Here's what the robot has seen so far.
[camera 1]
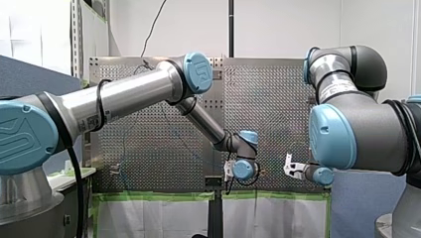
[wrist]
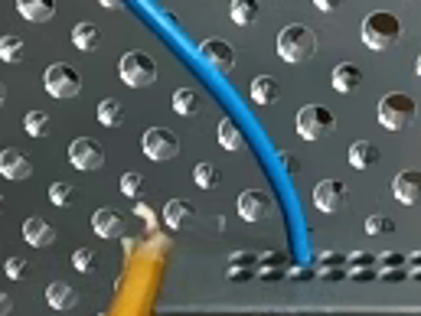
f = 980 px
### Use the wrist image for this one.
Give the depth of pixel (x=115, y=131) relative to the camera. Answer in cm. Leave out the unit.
24.8

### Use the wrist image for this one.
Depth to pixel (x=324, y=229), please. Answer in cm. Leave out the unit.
24.5

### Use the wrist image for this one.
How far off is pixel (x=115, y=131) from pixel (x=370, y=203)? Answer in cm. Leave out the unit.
6.6

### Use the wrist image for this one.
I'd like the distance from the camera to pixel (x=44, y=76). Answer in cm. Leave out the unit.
24.6

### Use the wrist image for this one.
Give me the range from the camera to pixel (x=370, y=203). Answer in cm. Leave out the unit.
23.9

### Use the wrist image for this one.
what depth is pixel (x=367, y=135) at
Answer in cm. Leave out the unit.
23.1

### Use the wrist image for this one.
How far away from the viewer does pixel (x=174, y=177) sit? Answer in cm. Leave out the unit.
24.9

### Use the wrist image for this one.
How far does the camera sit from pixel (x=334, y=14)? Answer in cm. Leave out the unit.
22.1

